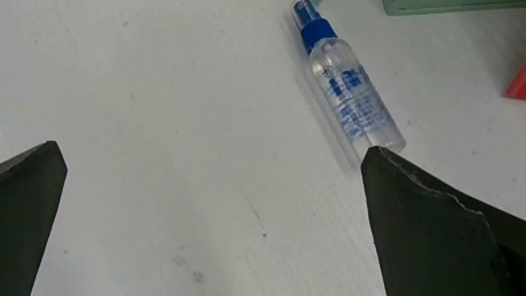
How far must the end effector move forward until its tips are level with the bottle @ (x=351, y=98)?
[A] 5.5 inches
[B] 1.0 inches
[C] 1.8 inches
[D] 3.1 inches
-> A
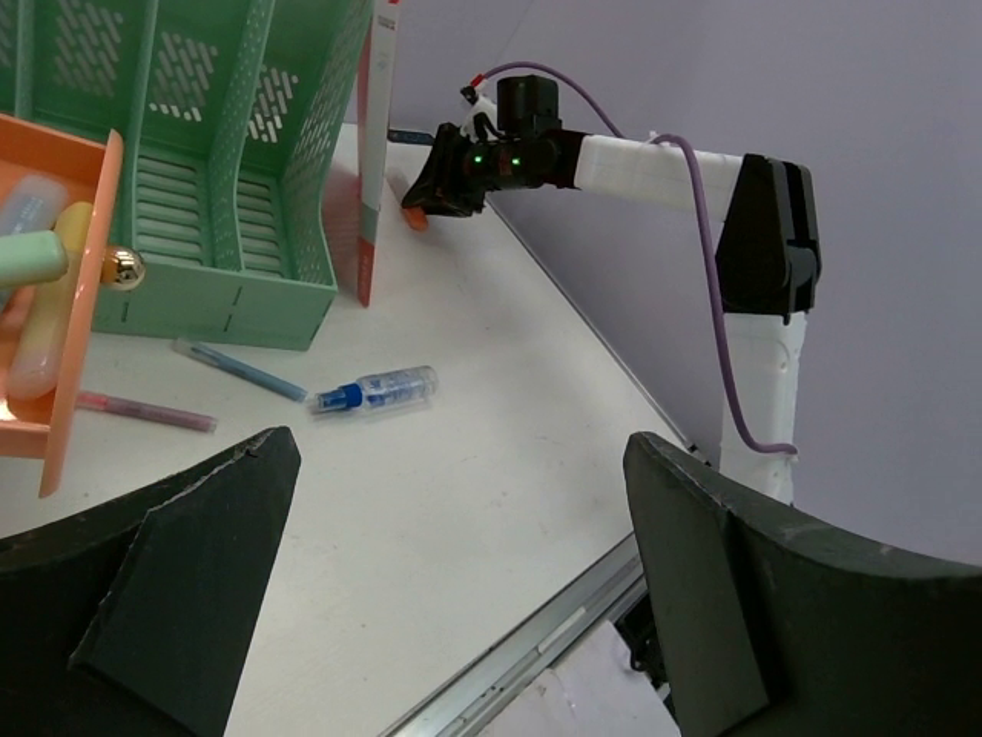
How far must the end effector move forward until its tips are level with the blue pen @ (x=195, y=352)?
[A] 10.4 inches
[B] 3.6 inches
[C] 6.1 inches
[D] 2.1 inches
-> A
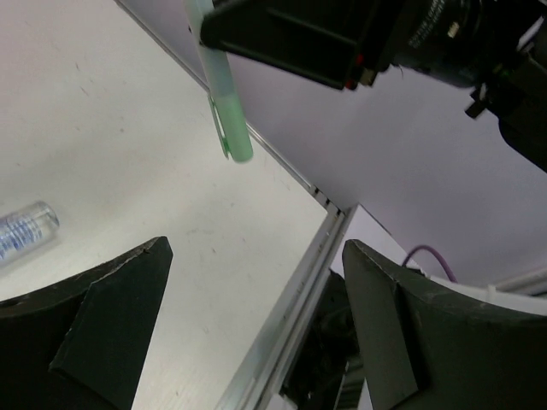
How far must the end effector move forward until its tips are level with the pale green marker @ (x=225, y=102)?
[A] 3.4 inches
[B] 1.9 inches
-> A
